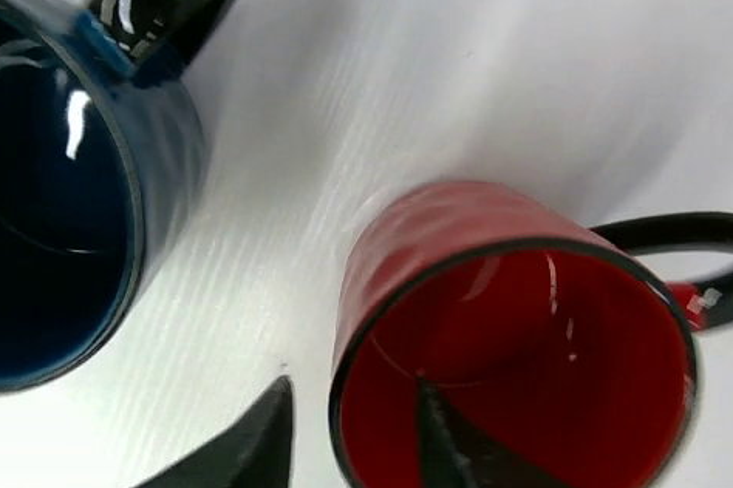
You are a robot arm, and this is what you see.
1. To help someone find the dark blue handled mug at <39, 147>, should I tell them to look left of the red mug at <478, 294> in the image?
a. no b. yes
b.
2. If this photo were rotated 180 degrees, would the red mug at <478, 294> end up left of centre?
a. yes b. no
a.
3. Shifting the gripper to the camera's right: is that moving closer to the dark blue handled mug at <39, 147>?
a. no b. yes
a.
